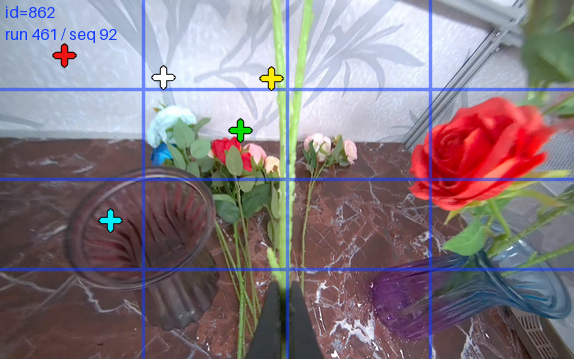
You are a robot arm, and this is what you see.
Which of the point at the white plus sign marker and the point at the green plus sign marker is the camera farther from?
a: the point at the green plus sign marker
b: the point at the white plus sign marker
a: the point at the green plus sign marker
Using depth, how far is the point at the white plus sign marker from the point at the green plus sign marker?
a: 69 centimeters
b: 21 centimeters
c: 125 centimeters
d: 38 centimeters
b: 21 centimeters
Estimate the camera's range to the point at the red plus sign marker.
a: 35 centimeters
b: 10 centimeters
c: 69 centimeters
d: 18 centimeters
a: 35 centimeters
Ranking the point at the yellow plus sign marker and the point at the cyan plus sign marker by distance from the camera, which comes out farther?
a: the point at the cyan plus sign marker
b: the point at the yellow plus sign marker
b: the point at the yellow plus sign marker
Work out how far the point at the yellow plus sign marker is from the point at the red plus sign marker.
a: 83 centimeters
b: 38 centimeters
b: 38 centimeters
